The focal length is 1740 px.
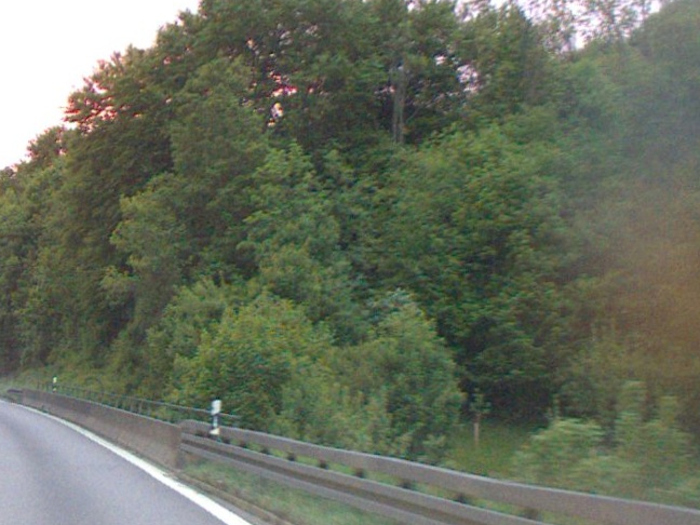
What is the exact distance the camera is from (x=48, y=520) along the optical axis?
21.0 metres

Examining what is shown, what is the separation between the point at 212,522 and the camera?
21.4 m

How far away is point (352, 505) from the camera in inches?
782

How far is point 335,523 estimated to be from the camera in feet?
60.6

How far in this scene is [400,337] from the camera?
73.7 meters

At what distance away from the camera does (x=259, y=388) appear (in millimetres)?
66684

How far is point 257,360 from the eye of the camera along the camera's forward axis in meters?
66.1

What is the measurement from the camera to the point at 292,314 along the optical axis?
3029 inches
